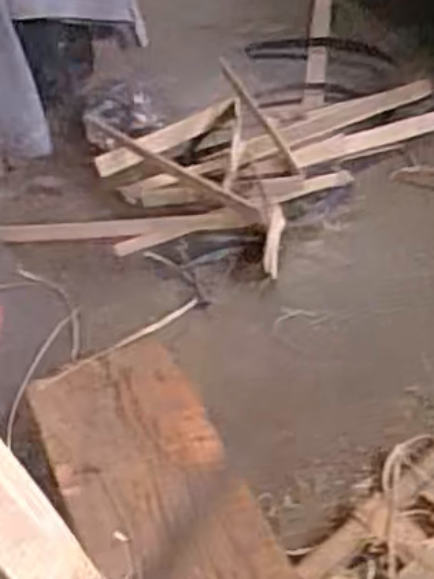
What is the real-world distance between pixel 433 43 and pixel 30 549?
0.850 m

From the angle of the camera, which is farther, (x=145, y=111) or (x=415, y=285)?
(x=145, y=111)

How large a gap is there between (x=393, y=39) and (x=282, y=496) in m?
0.630

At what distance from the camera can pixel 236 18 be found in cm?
130.8

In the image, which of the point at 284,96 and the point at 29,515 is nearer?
the point at 29,515

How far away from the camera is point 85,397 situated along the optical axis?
622 millimetres

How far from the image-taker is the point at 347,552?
1.797 ft

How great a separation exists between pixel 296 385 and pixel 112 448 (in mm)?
165

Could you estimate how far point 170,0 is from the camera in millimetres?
1342

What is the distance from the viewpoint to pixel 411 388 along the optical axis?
649 millimetres

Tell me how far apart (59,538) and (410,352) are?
1.560 feet

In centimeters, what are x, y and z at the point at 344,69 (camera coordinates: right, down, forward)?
(15.9, -27.4, 103.2)

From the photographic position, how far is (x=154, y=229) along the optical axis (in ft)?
2.724

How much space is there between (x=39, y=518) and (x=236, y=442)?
40.0 cm

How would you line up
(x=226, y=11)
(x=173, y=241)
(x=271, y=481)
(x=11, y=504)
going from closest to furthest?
(x=11, y=504), (x=271, y=481), (x=173, y=241), (x=226, y=11)

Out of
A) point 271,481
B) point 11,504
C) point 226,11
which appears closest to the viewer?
point 11,504

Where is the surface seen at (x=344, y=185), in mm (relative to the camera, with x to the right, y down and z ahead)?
(132, -108, 854)

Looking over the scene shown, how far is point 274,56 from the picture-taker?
107.5 cm

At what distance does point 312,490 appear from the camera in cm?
59.1

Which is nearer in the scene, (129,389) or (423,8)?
(129,389)

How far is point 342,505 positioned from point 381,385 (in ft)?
0.401

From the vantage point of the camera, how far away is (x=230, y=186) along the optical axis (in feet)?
2.730

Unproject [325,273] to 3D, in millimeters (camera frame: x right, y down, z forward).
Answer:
(101, -15, 767)
